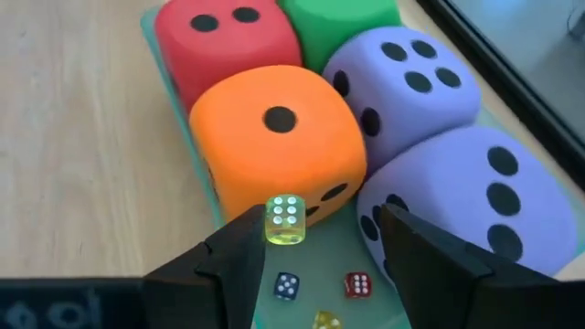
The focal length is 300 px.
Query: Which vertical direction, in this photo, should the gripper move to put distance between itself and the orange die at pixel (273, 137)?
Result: down
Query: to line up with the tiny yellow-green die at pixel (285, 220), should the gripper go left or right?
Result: left
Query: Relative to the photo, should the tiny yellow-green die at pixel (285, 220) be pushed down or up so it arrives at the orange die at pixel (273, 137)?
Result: up
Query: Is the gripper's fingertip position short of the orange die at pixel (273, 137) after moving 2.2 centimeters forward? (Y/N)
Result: Y
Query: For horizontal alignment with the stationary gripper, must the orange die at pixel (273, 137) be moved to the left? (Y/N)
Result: N
